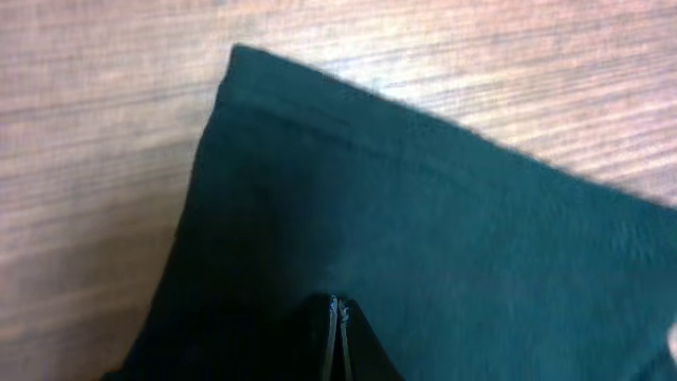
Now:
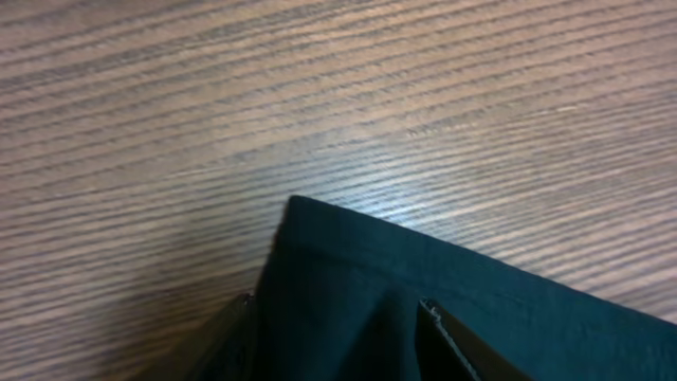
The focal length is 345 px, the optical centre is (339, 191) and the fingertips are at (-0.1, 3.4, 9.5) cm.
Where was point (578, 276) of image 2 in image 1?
[590, 155]
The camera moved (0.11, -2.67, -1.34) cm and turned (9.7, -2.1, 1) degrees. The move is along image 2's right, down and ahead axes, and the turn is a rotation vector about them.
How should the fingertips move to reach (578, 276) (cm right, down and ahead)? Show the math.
Match in image 1: (590, 155)
Lens distortion: small
Corrected for the turn = (590, 155) rotated by (-9.7, 2.1, -1) degrees = (609, 209)
Shift in y = 209 − 276 = -67 px
Pixels from centre = 209 − 191 = 18 px
Depth = (focal length × move down − pixels from centre × move ahead) ÷ shift = (345 × (-2.67) − 18 × (-1.34)) ÷ (-67) = (-921.15 − (-24.12)) ÷ (-67) = -897.03 ÷ (-67) = 13.4 cm
Right of the camera ≈ 9.4 cm
Down from the camera ≈ 3.4 cm
From the fingertips = (right, down, depth) − fingertips = (9.4, 3.4, 13.4) − (-0.1, 3.4, 9.5) = (9.5, 0.0, 3.9) cm
Between the fingers? no
